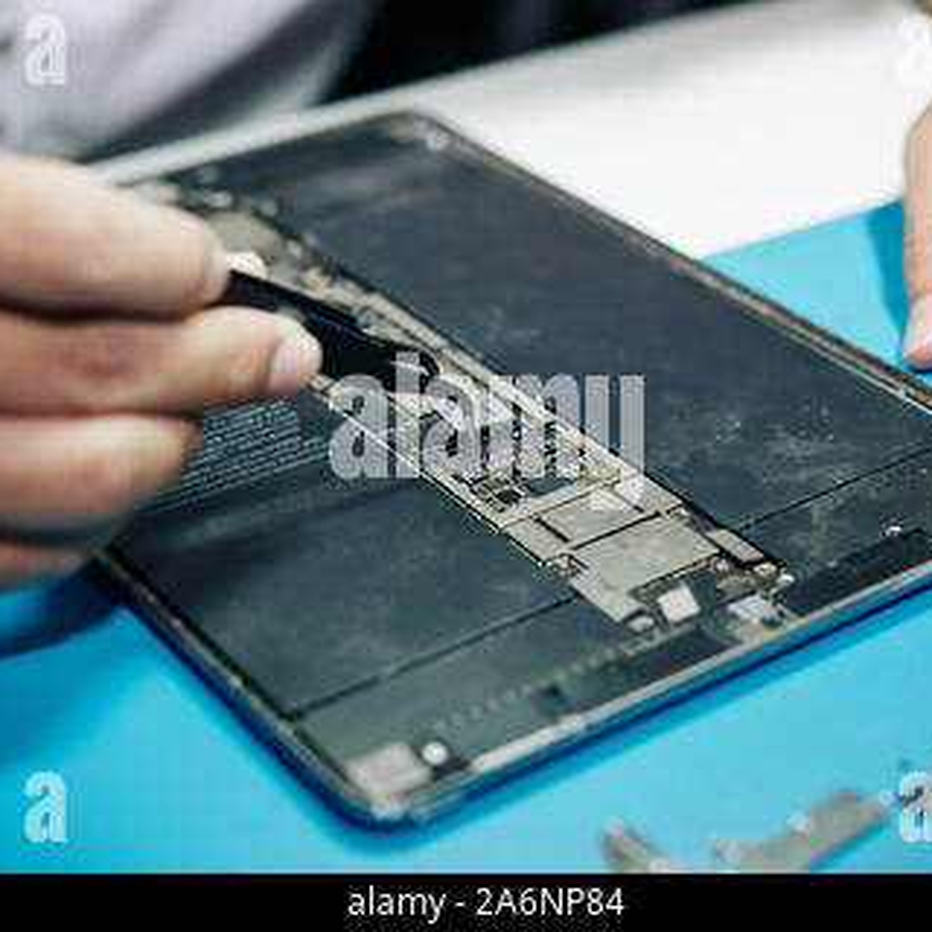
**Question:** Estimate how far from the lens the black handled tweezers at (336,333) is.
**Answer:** 45.4 cm

